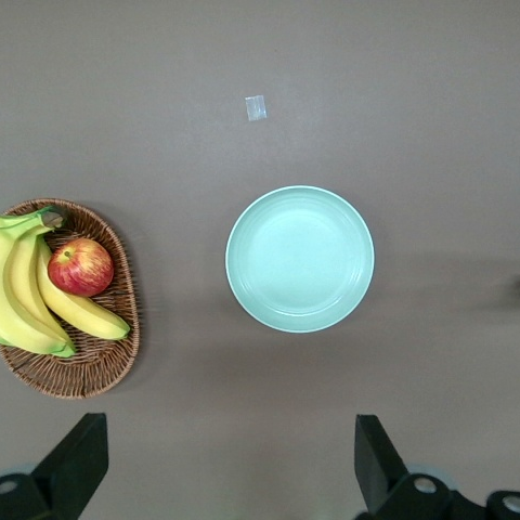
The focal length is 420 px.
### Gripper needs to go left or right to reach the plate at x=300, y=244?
From what I can see, right.

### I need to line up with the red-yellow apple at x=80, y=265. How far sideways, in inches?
I'd say 8.4 inches to the left.

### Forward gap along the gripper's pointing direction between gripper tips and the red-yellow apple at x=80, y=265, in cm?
The red-yellow apple at x=80, y=265 is 36.0 centimetres ahead.

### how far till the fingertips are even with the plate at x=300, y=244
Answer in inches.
Approx. 16.4 inches.

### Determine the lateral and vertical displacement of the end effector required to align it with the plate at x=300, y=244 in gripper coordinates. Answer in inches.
You'd move 2.6 inches to the right and 2.1 inches up.

